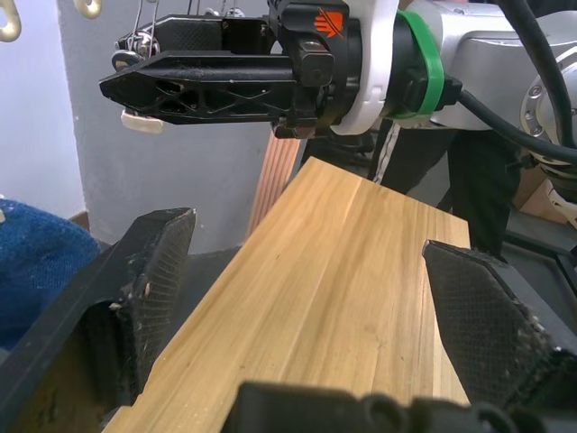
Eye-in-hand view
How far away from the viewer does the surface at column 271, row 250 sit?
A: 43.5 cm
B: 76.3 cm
A
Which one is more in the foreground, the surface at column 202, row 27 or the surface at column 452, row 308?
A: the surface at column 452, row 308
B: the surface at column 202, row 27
A
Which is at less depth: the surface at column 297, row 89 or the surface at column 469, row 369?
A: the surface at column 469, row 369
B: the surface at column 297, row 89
A
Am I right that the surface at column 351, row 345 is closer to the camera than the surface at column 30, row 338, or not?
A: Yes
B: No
B
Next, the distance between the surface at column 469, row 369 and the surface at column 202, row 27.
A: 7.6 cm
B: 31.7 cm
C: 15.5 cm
C
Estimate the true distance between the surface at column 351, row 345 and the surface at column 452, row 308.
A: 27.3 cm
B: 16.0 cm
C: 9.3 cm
A
